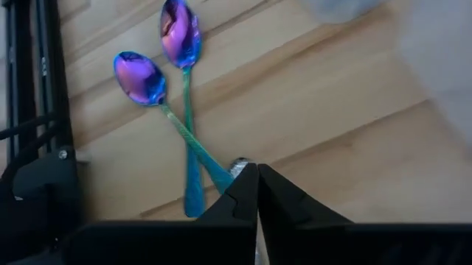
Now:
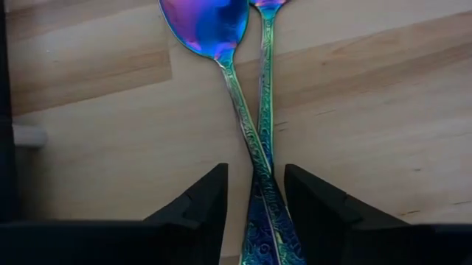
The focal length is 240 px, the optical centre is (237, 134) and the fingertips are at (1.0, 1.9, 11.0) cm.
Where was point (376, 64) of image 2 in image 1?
[239, 82]
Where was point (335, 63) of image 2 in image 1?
[221, 86]
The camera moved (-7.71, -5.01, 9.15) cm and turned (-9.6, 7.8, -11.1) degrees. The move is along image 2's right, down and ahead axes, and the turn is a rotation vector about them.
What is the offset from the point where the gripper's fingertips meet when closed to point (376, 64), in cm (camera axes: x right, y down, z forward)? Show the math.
Same point in image 1: (239, 82)
Lens distortion: small
With the camera's turn undone = (239, 82) rotated by (9.6, -7.8, 11.1) degrees = (220, 36)
Parallax in x = 220 - 376 = -156 px
Pixels from centre = 220 - 237 = -17 px
Depth = (focal length * move right - pixels from centre * move ahead) / parallax = (240 * (-7.71) - (-17) * 9.15) / (-156) = (-1850.4 - (-155.55)) / (-156) = -1694.85 / (-156) = 10.9 cm
Right of the camera = (x - centre x) * depth / focal length = (376 - 237) * 10.9 / 240 = 6.3 cm
Down from the camera = (y - centre y) * depth / focal length = (64 - 134) * 10.9 / 240 = -3.2 cm
From the fingertips = (right, down, depth) - fingertips = (6.3, -3.2, 10.9) - (1.0, 1.9, 11.0) = (5.3, -5.1, -0.1) cm
Between the fingers? no
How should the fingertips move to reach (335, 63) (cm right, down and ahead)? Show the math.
Same point in image 1: (221, 86)
Lens distortion: small
With the camera's turn undone = (221, 86) rotated by (9.6, -7.8, 11.1) degrees = (200, 36)
Parallax in x = 200 - 335 = -135 px
Pixels from centre = 200 - 237 = -37 px
Depth = (focal length * move right - pixels from centre * move ahead) / parallax = (240 * (-7.71) - (-37) * 9.15) / (-135) = (-1850.4 - (-338.55)) / (-135) = -1511.85 / (-135) = 11.2 cm
Right of the camera = (x - centre x) * depth / focal length = (335 - 237) * 11.2 / 240 = 4.6 cm
Down from the camera = (y - centre y) * depth / focal length = (63 - 134) * 11.2 / 240 = -3.3 cm
From the fingertips = (right, down, depth) - fingertips = (4.6, -3.3, 11.2) - (1.0, 1.9, 11.0) = (3.6, -5.2, 0.2) cm
Between the fingers? no
